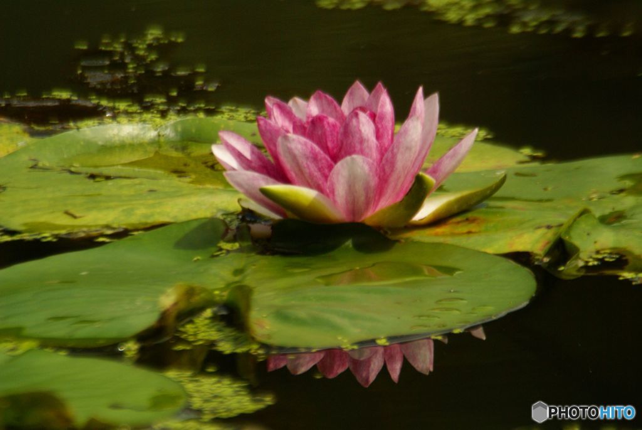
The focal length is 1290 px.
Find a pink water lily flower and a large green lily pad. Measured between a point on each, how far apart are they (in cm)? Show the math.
Pink water lily flower: at (342, 158), depth ≈ 56.0 cm
Large green lily pad: at (372, 288), depth ≈ 52.4 cm
Gap in the image plane ≈ 5.6 cm
Depth gap = 56.0 - 52.4 = 3.6 cm
Distance = sqrt(gap in the image plane^2 + depth gap^2) = sqrt(5.6^2 + 3.6^2) = 6.7 cm
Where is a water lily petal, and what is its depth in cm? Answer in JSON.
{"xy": [454, 203], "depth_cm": 58.8}
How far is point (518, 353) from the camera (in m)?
0.496
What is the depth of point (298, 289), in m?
0.526
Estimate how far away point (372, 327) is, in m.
0.494
